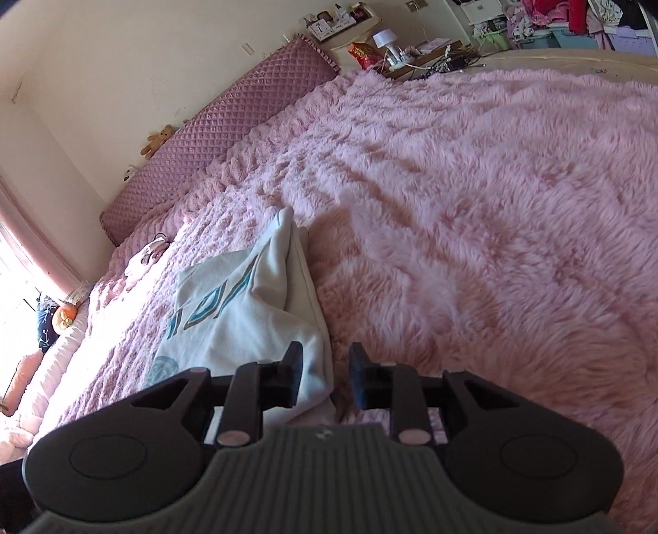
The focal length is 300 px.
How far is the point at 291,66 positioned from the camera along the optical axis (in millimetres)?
1567

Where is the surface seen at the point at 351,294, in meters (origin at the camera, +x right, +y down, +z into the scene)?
(0.020, 0.013, 0.230)

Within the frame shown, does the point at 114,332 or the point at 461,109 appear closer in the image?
the point at 461,109

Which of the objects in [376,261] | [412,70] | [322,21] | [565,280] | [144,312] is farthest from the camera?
[322,21]

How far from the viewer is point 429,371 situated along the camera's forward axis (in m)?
0.15

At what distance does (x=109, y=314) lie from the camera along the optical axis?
1230mm

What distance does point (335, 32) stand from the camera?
1.50 m

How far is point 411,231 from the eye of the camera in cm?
23.8

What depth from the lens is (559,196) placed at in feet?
0.48

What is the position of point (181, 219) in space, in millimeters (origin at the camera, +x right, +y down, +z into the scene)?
(-774, -313, 1535)

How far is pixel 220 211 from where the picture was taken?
1131 millimetres

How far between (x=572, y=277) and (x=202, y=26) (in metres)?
2.46

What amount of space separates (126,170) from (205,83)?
3.024 feet

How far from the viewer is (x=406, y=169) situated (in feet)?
1.08

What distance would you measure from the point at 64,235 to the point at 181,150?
40.01 inches

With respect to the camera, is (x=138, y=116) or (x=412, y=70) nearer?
(x=412, y=70)

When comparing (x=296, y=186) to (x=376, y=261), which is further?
(x=296, y=186)

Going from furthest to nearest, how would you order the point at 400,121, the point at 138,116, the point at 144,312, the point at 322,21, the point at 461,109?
1. the point at 138,116
2. the point at 322,21
3. the point at 144,312
4. the point at 400,121
5. the point at 461,109

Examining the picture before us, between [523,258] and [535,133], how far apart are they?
5.51 inches

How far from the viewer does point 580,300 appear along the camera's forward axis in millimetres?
107

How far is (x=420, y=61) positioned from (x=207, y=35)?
1.55 metres

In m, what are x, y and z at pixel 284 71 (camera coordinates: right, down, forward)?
(-0.244, -1.263, 1.580)

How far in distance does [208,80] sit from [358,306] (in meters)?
2.25
